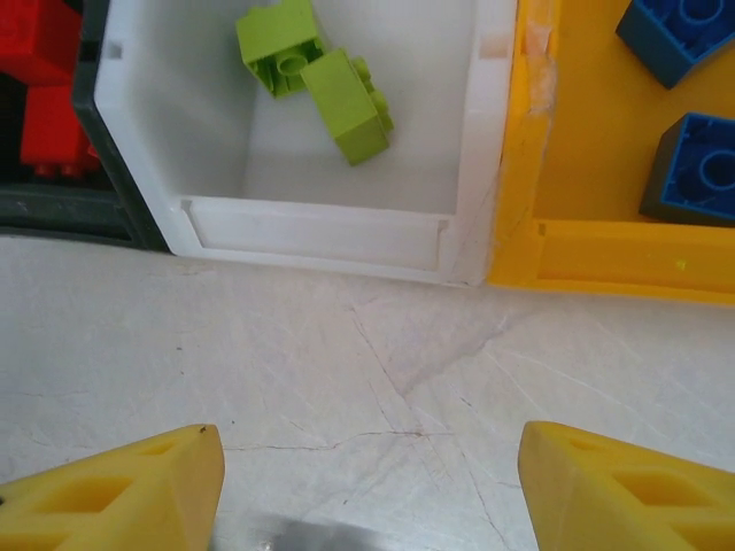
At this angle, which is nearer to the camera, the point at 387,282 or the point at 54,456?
the point at 387,282

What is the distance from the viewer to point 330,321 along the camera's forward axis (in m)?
0.195

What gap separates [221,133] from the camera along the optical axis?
185 millimetres

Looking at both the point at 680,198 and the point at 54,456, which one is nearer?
the point at 680,198

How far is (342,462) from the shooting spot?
0.189 meters

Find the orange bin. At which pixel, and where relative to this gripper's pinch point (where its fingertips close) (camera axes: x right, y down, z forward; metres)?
(597, 247), offset (0.068, -0.044, 0.040)

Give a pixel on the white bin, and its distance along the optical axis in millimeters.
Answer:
[310, 224], 155 millimeters

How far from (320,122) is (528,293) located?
116 millimetres

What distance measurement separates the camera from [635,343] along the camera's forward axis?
0.553 ft

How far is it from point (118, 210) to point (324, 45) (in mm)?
103

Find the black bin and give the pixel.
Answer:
(57,207)

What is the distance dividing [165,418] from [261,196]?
11.2 centimetres

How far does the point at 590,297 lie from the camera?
173 mm

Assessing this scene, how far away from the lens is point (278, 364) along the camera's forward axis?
7.83 inches

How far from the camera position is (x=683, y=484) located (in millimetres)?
67

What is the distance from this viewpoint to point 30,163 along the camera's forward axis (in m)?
0.218

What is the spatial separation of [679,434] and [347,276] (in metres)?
0.139

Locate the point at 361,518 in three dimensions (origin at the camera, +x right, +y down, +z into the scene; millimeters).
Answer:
(0, 100, 185)

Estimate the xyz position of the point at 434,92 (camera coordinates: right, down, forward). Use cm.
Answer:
(3.1, -7.9, 19.2)
